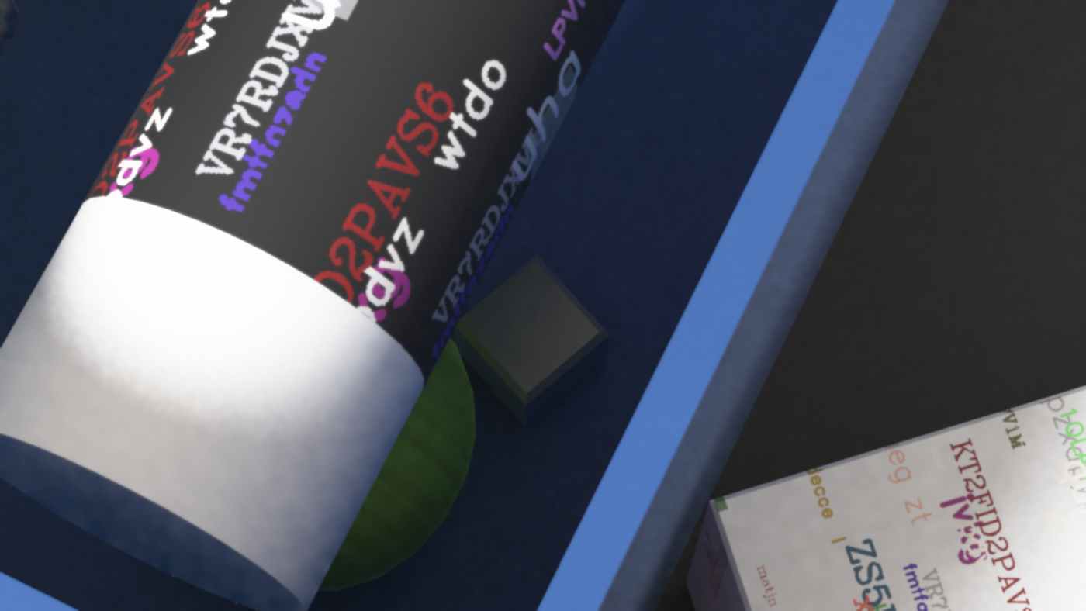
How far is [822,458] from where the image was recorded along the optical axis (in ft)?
1.79

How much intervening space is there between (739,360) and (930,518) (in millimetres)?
61

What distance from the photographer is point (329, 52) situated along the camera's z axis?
436mm

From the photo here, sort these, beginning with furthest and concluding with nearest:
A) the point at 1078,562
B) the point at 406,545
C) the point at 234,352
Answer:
the point at 406,545
the point at 1078,562
the point at 234,352

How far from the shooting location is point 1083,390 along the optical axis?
47.4cm

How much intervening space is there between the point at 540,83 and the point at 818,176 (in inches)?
2.50

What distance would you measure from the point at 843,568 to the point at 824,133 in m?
0.10

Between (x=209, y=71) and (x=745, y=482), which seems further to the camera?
(x=745, y=482)

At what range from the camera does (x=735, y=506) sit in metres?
0.47

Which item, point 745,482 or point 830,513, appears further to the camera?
point 745,482

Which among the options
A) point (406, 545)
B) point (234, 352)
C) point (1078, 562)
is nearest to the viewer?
point (234, 352)

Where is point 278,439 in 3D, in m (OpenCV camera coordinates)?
(-0.038, 0.019, 0.425)

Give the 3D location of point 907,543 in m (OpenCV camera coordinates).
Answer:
(0.058, 0.038, 0.467)

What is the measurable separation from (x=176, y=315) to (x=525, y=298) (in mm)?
118

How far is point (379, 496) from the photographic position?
1.604 feet

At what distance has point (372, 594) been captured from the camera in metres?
0.54

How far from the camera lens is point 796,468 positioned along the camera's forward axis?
0.55m

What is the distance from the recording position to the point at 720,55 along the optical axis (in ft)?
1.85

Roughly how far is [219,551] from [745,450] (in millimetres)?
146

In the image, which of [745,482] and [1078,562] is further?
[745,482]

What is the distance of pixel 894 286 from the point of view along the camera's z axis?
556 millimetres

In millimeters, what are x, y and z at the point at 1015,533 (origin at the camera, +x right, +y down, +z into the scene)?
(76, 37, 467)

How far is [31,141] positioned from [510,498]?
0.379 ft
